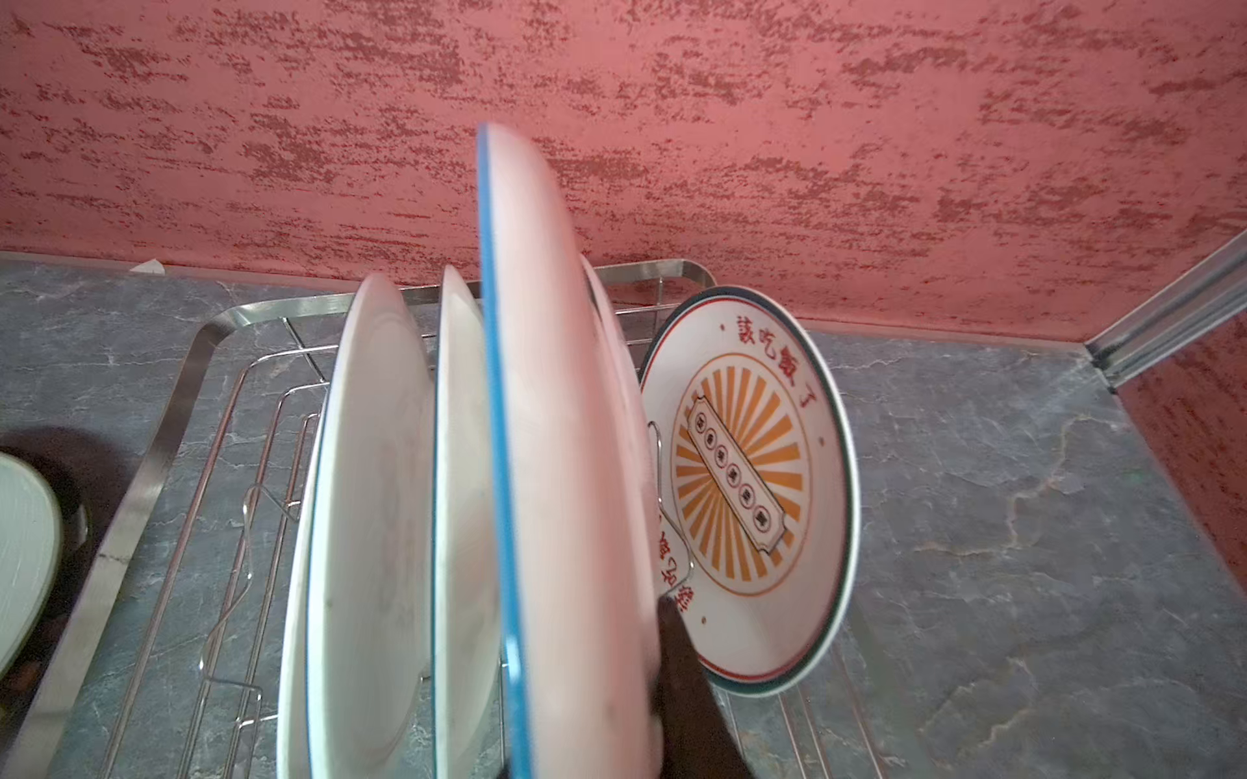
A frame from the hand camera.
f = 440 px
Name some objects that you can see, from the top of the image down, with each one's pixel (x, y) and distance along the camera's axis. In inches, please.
- white plate: [757, 467], 8.2 in
- metal wire dish rack: [215, 493], 12.2 in
- white plate: [466, 606], 4.3 in
- white plate: [368, 648], 4.6 in
- white plate: [292, 754], 4.7 in

